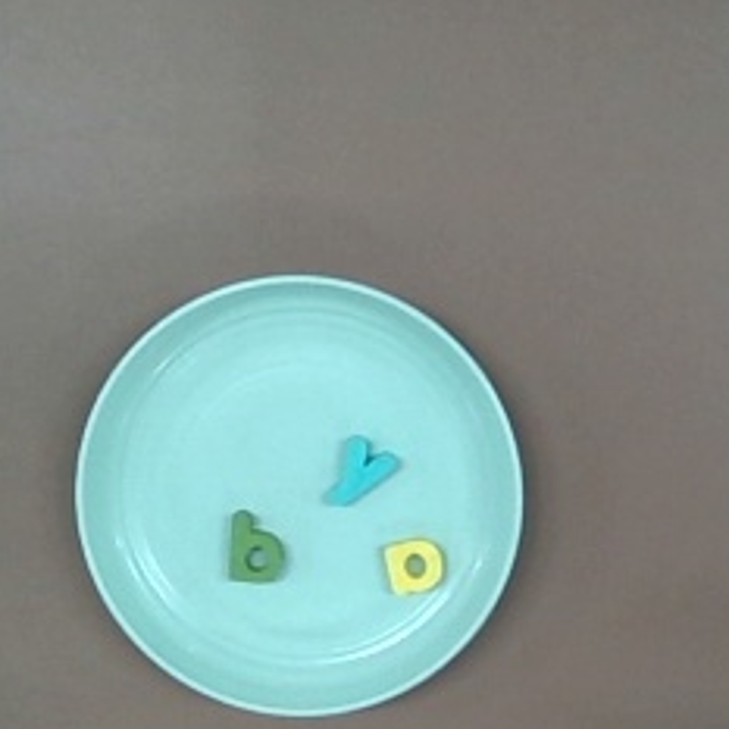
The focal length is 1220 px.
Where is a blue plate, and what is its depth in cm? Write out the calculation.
Pixel: (301, 499)
Edge pixels: (76, 495), (520, 495)
Apparent size = 520 − 76 = 444 px
Actual size ≈ 19.8 cm
Depth = focal length × actual size / apparent size = 1220 × 19.8 / 444 = 54.4 cm
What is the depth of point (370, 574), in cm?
56.4
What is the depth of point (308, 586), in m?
0.565
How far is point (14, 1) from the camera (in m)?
0.532
